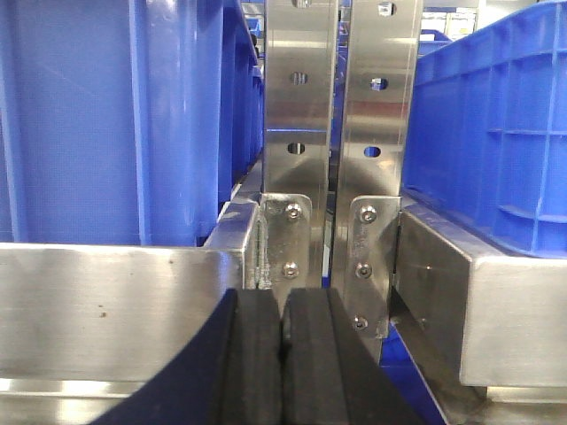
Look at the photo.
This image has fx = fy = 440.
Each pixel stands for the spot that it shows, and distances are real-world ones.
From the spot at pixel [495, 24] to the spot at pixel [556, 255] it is 0.17 metres.
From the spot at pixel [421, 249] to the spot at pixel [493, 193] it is 0.08 metres.
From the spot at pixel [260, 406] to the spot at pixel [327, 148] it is 0.26 metres.
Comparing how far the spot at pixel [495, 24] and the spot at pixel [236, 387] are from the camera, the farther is the spot at pixel [495, 24].
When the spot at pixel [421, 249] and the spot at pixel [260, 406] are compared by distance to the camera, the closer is the spot at pixel [260, 406].
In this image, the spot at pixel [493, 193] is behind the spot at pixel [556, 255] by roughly 0.05 metres.
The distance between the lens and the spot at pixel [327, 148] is 0.32 metres.
